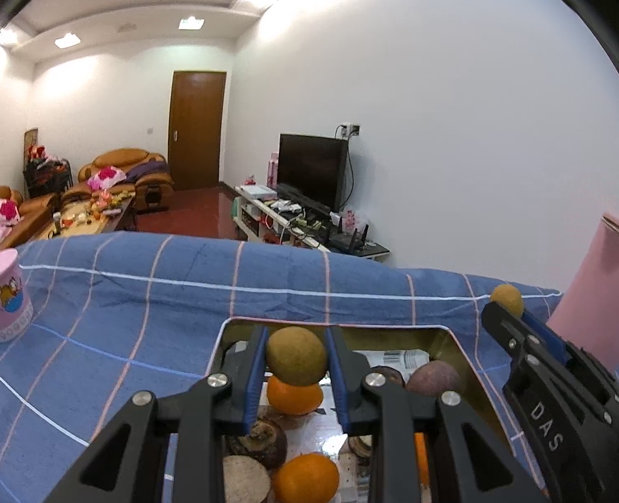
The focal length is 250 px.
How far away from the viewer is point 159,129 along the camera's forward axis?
310.7 centimetres

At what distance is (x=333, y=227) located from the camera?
1430 millimetres

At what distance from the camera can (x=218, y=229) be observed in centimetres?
250.3

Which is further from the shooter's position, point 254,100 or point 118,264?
point 254,100

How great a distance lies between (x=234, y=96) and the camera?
128.94 inches

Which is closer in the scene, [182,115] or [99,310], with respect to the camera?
[99,310]

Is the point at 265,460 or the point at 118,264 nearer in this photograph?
the point at 265,460

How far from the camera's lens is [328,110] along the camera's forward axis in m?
1.631

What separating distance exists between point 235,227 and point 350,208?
1432 mm

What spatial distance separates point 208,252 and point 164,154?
407.1 centimetres

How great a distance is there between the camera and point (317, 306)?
23.0cm

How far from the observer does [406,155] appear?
1.184 meters

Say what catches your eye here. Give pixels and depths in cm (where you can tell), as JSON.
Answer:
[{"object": "purple fruit", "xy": [433, 377], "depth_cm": 14.6}, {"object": "pink cartoon cup", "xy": [2, 296]}, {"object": "blue checked cloth", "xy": [138, 301], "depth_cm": 21.1}, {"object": "open box", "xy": [379, 338], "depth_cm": 20.8}, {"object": "round yellow-brown fruit", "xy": [297, 355], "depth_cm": 9.6}]

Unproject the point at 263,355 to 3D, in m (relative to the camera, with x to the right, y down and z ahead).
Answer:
(-0.019, 0.044, 0.100)

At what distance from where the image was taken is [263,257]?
24.9 centimetres

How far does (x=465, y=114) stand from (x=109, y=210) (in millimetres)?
2206

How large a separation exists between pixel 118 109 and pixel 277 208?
11.037 feet

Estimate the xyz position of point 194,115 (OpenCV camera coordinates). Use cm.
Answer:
(-179.9, -221.7, 333.1)
